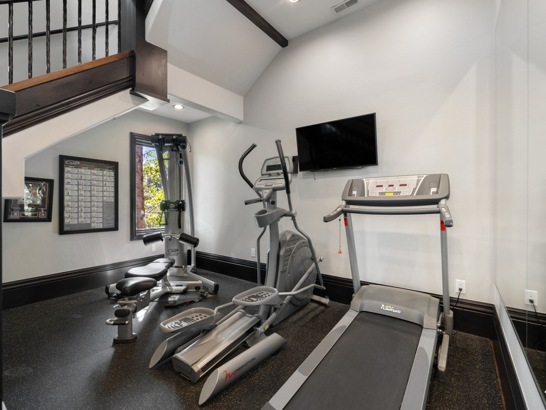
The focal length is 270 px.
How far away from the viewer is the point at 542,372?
985 millimetres

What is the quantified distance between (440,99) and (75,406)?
11.9 ft

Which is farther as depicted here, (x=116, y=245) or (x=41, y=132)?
(x=116, y=245)

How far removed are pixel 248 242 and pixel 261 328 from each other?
6.13 ft

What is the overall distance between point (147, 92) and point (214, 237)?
8.26 feet

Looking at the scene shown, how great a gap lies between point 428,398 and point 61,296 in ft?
13.1

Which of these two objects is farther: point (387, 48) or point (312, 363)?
point (387, 48)

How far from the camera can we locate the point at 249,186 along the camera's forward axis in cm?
402

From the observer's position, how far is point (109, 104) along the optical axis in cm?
241

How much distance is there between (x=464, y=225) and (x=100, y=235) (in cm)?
446

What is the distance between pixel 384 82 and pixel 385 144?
0.66m

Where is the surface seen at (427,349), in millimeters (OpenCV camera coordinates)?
(985, 921, 1740)

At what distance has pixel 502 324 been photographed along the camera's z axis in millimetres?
1956

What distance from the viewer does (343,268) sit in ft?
10.3

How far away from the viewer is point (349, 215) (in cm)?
245

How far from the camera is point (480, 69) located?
7.86 feet

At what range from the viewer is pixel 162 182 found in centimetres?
366

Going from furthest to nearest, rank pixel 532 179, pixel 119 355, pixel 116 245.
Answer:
1. pixel 116 245
2. pixel 119 355
3. pixel 532 179

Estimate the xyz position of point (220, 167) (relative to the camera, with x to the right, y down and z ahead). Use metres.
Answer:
(-0.89, -0.63, 4.41)

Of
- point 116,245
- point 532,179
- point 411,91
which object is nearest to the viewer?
point 532,179

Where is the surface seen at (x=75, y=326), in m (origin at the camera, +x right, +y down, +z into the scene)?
(-1.91, 1.17, 2.50)

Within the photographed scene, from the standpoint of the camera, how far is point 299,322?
2623 millimetres

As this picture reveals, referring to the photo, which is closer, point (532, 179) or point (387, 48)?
point (532, 179)
